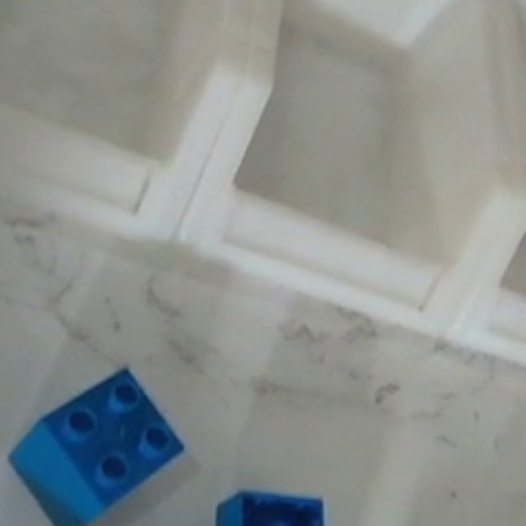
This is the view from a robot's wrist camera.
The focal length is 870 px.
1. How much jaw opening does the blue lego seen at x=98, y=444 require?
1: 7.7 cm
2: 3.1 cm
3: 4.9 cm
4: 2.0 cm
2
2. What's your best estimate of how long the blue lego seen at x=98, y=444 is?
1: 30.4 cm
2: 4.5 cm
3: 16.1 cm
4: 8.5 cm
2
